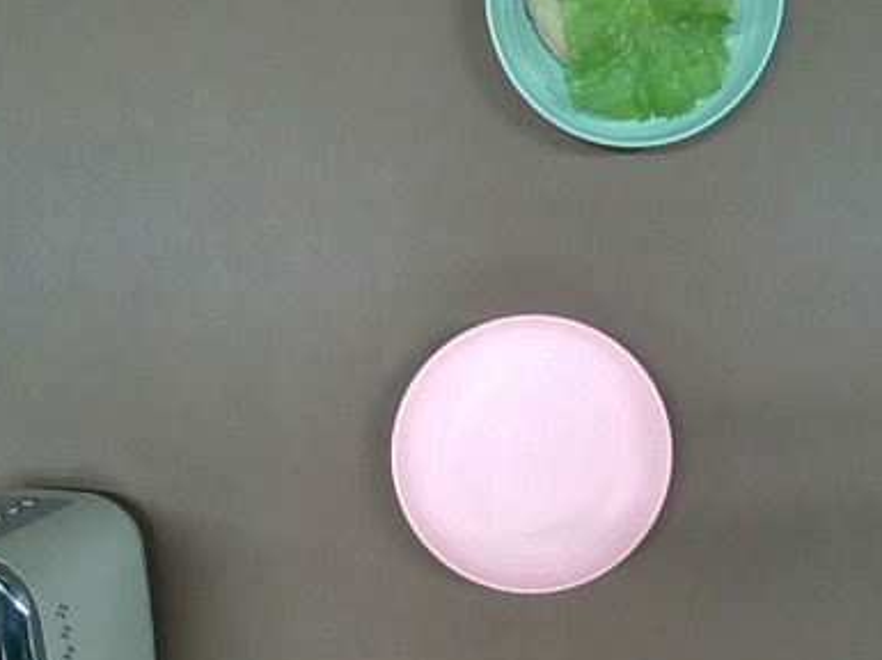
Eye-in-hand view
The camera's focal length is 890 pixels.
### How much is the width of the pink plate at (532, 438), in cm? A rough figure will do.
20

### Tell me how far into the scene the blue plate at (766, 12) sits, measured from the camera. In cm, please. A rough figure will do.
59

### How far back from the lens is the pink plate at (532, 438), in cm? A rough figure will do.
65

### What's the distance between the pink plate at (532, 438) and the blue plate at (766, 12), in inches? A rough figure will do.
13

